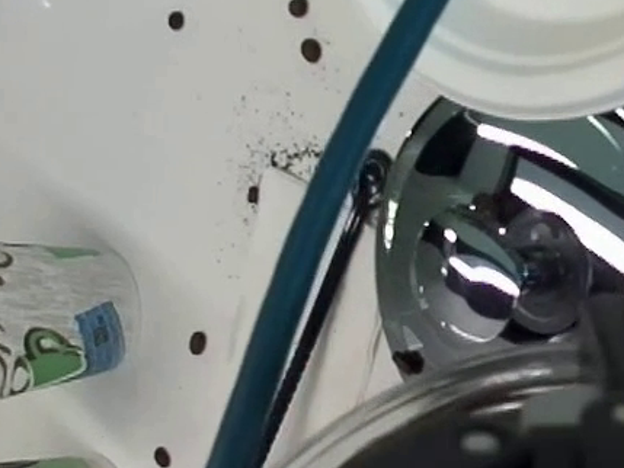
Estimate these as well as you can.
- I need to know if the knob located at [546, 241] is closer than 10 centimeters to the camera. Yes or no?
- No.
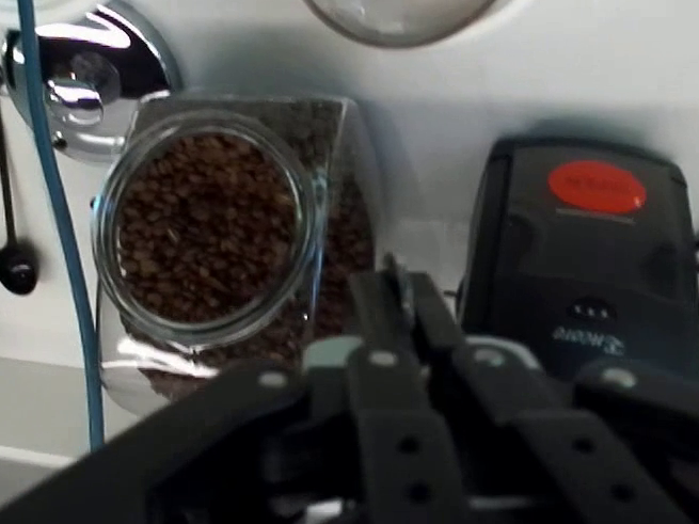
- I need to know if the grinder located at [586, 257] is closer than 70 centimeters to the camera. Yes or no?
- Yes.
